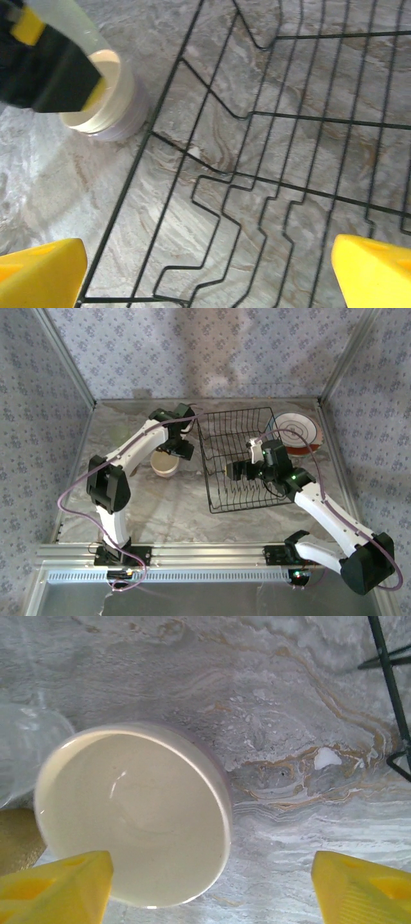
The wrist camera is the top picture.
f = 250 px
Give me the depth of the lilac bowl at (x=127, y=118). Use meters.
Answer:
0.327
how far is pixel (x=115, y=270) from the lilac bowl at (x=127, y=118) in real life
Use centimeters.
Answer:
19.4
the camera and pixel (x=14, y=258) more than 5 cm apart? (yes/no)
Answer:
yes
